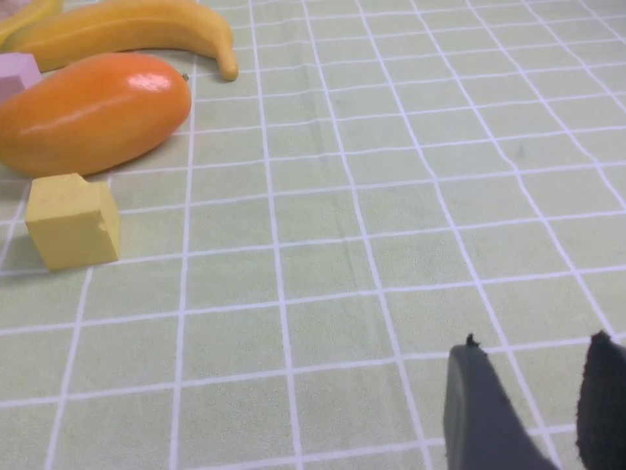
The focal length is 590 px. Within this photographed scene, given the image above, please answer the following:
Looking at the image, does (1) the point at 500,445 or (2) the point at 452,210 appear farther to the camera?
(2) the point at 452,210

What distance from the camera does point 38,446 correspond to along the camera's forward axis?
0.232 metres

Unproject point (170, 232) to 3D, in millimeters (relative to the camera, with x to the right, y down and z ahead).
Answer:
(-78, -2, 321)

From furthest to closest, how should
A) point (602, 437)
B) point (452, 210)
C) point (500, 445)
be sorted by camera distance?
point (452, 210), point (602, 437), point (500, 445)

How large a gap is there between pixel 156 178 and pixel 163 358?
134mm

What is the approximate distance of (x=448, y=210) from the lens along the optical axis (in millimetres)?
322

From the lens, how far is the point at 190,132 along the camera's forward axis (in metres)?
0.392

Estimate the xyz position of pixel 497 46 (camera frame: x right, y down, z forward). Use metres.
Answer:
(0.138, -0.141, 0.451)

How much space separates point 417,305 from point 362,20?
0.305 m

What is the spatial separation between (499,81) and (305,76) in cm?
13.6

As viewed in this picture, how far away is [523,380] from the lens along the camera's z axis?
0.802ft

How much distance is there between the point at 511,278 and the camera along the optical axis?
285mm

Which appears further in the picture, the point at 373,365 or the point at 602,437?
the point at 373,365

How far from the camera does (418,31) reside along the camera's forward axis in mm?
477

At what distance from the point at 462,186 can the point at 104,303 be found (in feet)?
0.661

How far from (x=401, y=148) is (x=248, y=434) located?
0.204m

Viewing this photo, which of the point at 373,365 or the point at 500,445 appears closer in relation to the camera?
the point at 500,445

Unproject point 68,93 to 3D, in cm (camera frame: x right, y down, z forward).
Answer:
(-13.9, -8.0, 33.7)

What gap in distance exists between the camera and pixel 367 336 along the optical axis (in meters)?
0.264

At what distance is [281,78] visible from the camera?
0.438 metres

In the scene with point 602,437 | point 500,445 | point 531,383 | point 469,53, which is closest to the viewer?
point 500,445

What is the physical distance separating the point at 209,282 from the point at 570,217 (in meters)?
0.190

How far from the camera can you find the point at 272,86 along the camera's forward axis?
0.429m
